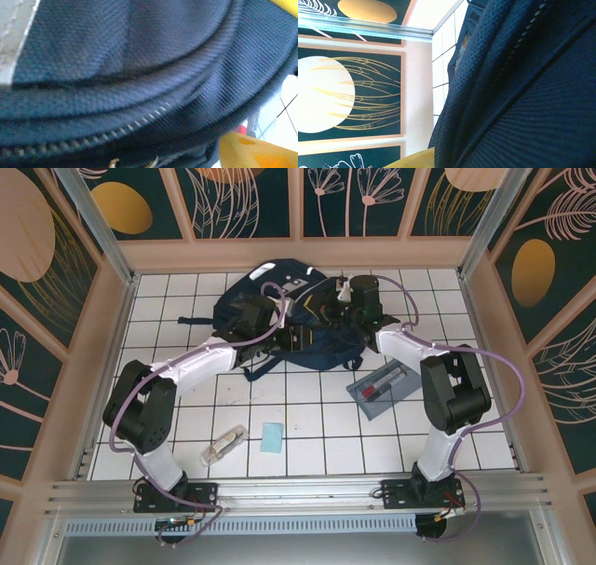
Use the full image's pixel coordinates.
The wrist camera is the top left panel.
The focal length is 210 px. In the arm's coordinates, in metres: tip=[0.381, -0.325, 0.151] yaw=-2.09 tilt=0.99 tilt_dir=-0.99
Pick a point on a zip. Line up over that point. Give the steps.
Zip: pixel (78, 140)
Spot straight below the gripper: (88, 144)
Gap right in the image ≈ -0.044 m
Gap up in the image ≈ -0.001 m
Image right, in the arm's axes = (cos(yaw), sin(yaw)) = (cos(-2.09), sin(-2.09)) = (-0.496, -0.868)
Image up, in the arm's axes = (-sin(yaw), cos(yaw)) = (0.868, -0.496)
Move = gap right * image right + gap up * image up = -0.044 * (-0.496, -0.868) + (-0.001) * (0.868, -0.496) = (0.021, 0.039) m
Goal = tip + move = (0.381, -0.325) + (0.021, 0.039) = (0.402, -0.286) m
Distance to move = sqrt(0.021^2 + 0.039^2) = 0.044 m
Lined up before the move (within 0.02 m)? 0.044 >= 0.02, so no
